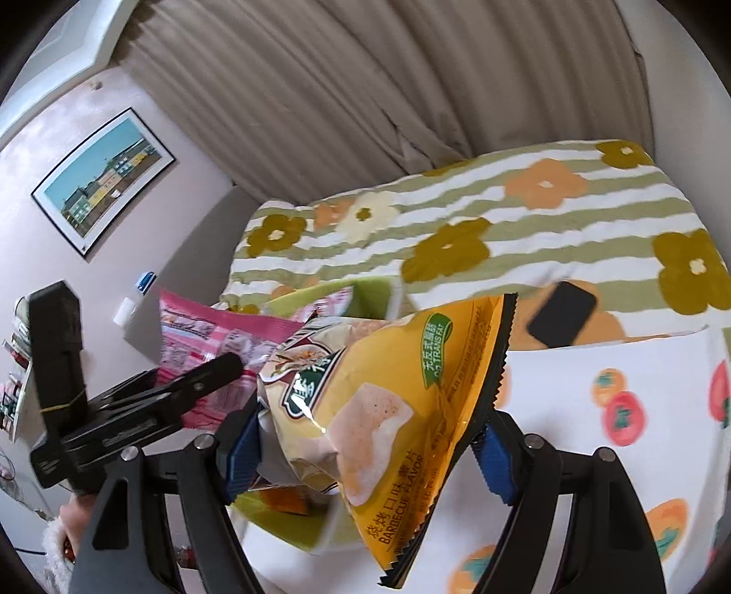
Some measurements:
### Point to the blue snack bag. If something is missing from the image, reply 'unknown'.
unknown

### If I'm looking through this camera, how far away is the yellow barbecue bag at (392, 392)? Round it. If something is missing from the image, reply 'unknown'.
0.08 m

### What is the true 3D distance from the surface at (258, 224) to the surface at (265, 379)? Round it.
1.38 m

### Could you estimate how far the surface at (188, 224) is from the camera? Round it.
1.22 m

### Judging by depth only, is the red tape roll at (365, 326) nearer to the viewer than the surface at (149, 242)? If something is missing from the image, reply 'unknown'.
unknown

